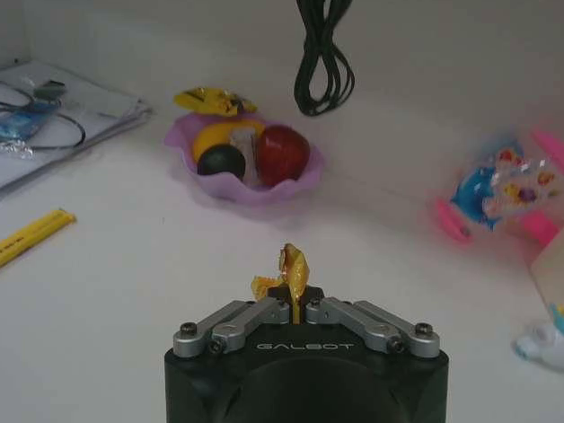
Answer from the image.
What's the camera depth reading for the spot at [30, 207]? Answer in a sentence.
The spot at [30, 207] sits about 36.4cm away.

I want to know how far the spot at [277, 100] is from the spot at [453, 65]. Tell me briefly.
Somewhere around 25.8cm.

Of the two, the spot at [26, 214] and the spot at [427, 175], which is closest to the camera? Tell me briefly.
The spot at [26, 214], by the look of it.

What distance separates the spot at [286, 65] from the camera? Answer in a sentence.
It's about 53.1cm away.

